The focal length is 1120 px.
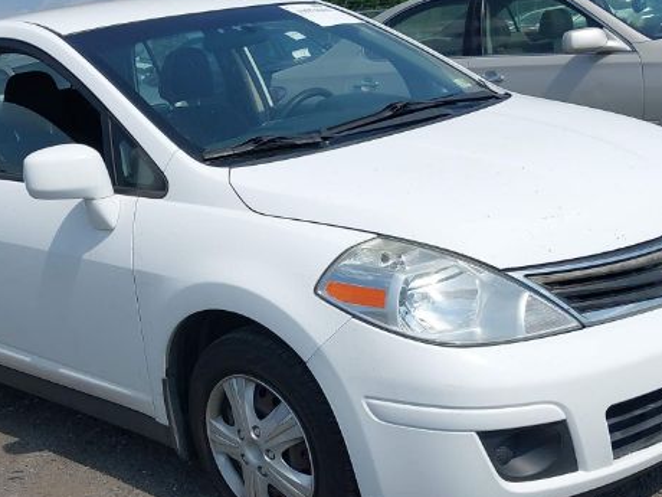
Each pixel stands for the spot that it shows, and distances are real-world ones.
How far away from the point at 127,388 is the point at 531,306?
1.56 metres

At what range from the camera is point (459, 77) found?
481 centimetres

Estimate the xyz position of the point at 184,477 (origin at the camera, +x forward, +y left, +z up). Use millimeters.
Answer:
(4201, 555, -869)

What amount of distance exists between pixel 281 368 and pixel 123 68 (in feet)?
4.59

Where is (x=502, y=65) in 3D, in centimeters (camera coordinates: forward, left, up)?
(780, -116, 123)

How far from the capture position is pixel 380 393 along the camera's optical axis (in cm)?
303

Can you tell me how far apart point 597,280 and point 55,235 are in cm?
194

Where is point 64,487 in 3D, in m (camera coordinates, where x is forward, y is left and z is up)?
(4.26, 1.03, -0.92)

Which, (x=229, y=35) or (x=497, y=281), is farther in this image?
(x=229, y=35)

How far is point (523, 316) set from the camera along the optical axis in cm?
303

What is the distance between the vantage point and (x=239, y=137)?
382 cm

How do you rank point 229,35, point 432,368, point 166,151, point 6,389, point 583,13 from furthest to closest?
point 583,13
point 6,389
point 229,35
point 166,151
point 432,368

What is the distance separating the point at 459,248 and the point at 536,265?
0.21 metres

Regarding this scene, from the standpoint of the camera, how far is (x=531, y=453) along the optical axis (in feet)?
10.0

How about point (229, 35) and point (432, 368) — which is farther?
point (229, 35)

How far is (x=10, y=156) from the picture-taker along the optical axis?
438 cm

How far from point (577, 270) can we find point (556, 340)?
0.74 feet

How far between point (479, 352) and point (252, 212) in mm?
865

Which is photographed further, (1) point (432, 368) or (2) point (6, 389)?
(2) point (6, 389)

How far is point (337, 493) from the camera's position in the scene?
127 inches

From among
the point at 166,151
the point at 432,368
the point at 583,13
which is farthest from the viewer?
the point at 583,13

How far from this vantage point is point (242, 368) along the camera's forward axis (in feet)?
11.1

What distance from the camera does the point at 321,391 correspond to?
3196 millimetres
